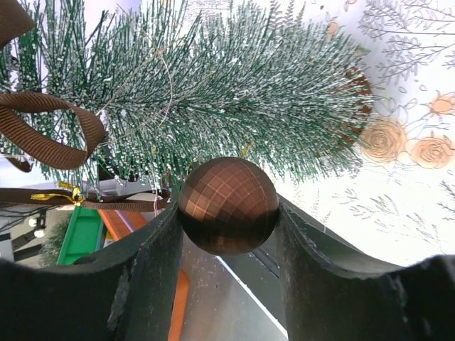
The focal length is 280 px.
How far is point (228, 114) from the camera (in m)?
0.184
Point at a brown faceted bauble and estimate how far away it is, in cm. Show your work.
Location: (228, 199)
Edge pixels: (178, 206), (278, 206)
Span in pixels = 278 - 178 = 100 px
Real span: about 4.5 cm
Depth = focal length * real span / span in pixels = 280 * 4.5 / 100 = 12.6 cm
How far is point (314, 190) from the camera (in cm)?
31.8
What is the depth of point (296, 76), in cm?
18.6
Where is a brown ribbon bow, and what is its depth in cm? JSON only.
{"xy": [50, 152], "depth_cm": 10.4}
